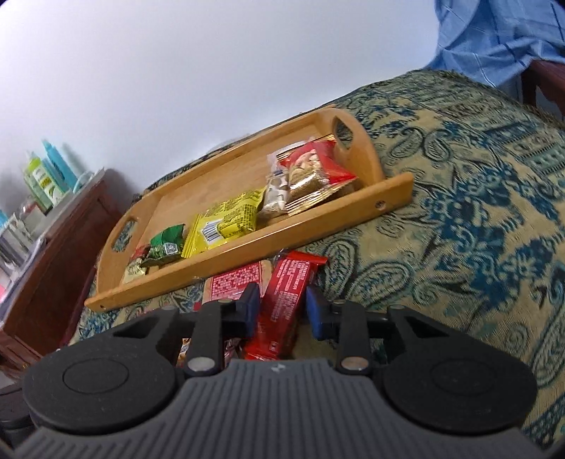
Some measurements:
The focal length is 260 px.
Which of the point at <229, 93> or the red bar @ <286, 300> is the shorter distance from the camera? red bar @ <286, 300>
Next: the point at <362, 63> or the point at <445, 116>, which is closer to the camera? point at <445, 116>
Can you estimate how far the point at <445, 116> is from the red bar @ <286, 300>, in inches? Leave out the unit. 12.0
camera to the point at <305, 177> distance pls
[inches] Leave out the unit. 8.5
How far from the camera would you say the point at <475, 100> is, in inches? Leave out the unit. 11.0
